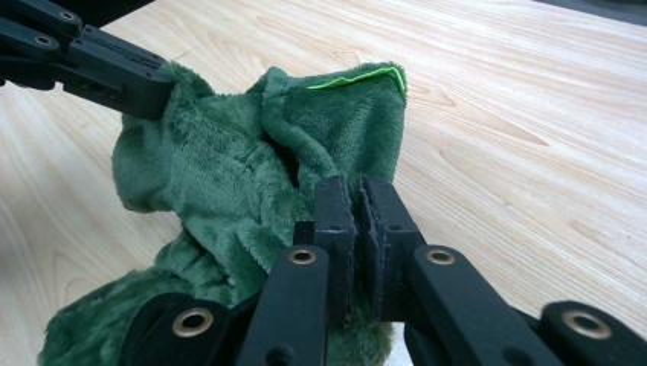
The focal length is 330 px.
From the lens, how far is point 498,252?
192 mm

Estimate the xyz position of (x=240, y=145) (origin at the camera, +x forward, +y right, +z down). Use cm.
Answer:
(13.3, -3.3, -1.5)

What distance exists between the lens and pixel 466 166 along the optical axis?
229 millimetres

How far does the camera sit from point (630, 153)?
221 mm

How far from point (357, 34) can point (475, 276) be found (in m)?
0.327

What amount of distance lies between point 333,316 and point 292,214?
38mm

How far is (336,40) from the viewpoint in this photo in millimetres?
338

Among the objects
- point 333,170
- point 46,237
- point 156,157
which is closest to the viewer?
point 333,170

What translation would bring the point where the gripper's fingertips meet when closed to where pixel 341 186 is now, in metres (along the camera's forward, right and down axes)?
(-0.015, -0.004, -0.005)

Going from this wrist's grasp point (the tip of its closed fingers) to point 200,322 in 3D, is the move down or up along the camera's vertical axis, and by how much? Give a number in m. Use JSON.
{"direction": "down", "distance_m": 0.017}

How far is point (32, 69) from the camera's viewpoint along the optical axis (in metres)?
0.129

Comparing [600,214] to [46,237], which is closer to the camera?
[600,214]

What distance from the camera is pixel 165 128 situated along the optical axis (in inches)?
6.03

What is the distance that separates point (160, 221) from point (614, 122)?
330mm

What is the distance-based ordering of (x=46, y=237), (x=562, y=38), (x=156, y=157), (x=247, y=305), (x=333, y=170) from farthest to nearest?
(x=562, y=38) → (x=46, y=237) → (x=156, y=157) → (x=333, y=170) → (x=247, y=305)

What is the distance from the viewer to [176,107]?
0.496 feet

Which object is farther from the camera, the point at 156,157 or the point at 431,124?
the point at 431,124

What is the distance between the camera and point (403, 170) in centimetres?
23.4

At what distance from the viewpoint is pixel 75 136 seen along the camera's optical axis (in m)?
0.295

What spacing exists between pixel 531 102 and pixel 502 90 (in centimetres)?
2.4

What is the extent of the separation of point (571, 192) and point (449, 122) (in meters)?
0.092

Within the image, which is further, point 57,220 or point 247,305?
point 57,220

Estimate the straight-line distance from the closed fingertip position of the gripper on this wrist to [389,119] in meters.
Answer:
0.033

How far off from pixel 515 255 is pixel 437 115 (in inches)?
4.77

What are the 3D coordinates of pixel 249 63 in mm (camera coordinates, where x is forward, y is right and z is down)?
(332, -74, -120)

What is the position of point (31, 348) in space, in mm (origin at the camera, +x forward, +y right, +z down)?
(189, -167, 95)

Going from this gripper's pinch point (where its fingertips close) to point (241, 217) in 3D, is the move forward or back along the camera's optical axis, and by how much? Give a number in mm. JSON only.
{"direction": "forward", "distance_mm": 21}
